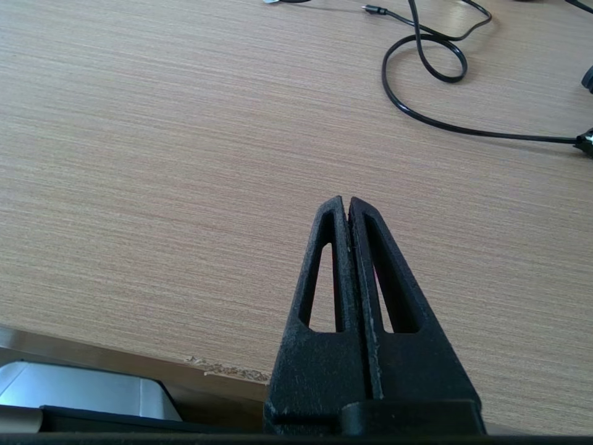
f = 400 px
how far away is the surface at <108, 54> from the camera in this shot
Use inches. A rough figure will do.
about 13 inches
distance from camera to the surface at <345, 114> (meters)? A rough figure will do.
about 0.31 meters
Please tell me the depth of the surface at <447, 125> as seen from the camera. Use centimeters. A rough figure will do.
about 30 centimeters
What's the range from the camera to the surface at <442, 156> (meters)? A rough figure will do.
about 0.29 meters
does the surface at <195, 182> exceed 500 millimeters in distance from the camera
no
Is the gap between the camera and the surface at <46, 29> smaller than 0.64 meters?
yes
